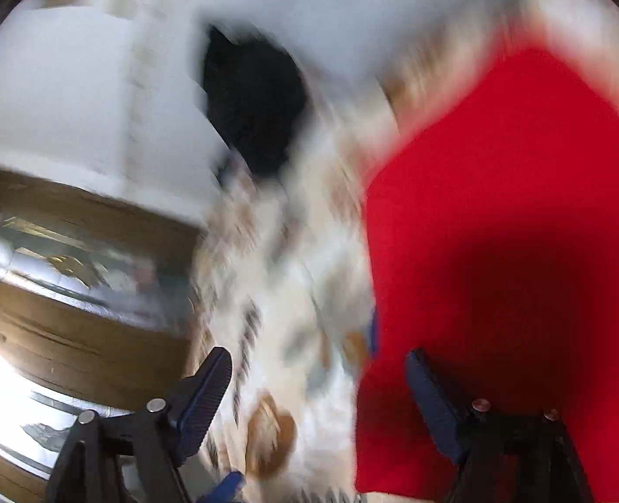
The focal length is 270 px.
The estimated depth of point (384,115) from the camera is 10.6 inches.
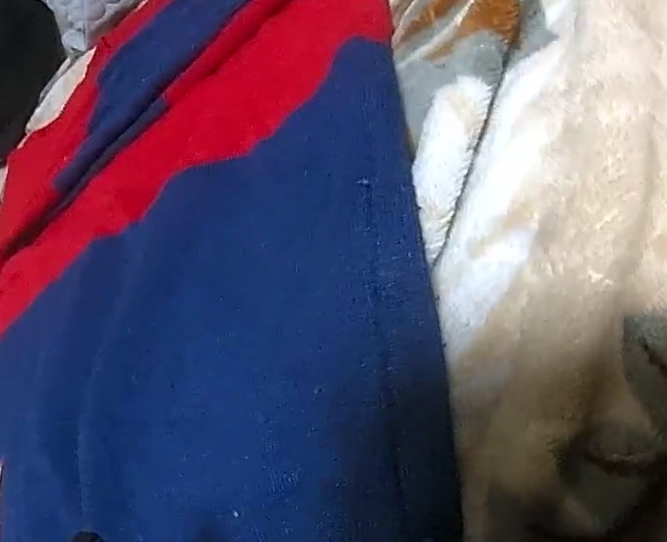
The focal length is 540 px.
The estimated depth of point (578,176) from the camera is 4.2 inches.
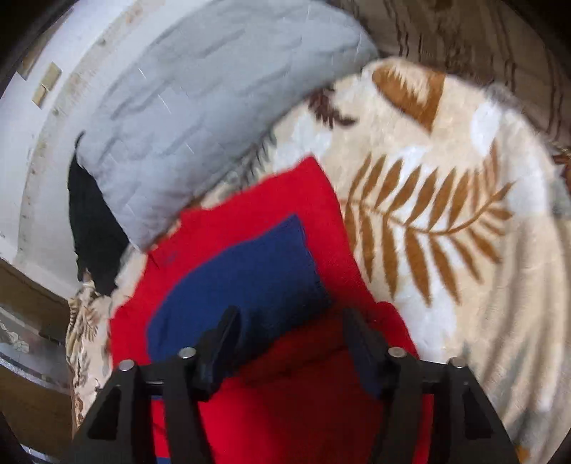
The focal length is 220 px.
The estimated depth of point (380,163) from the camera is 6.7 inches.
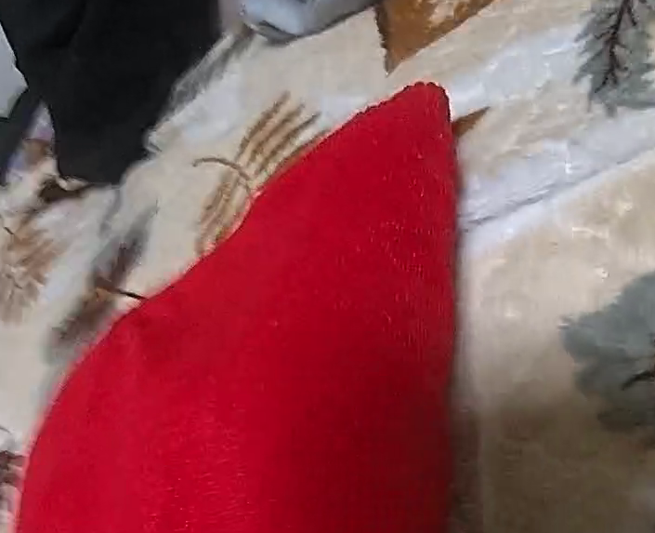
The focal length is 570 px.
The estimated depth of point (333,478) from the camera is 4.4 inches.
